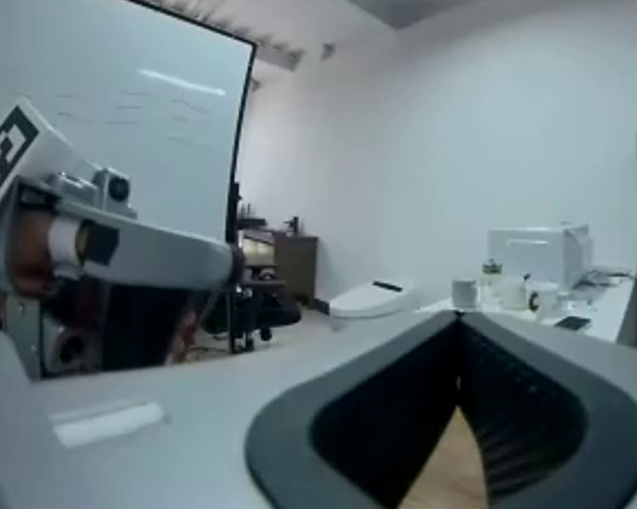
From the viewpoint of this photo, the spot at pixel (x=604, y=164) is 1.29 meters away.
From the viewpoint of this photo, the spot at pixel (x=268, y=260) is 3.59 meters away.
From the viewpoint of this photo, the spot at pixel (x=332, y=275) is 3.47 meters away.
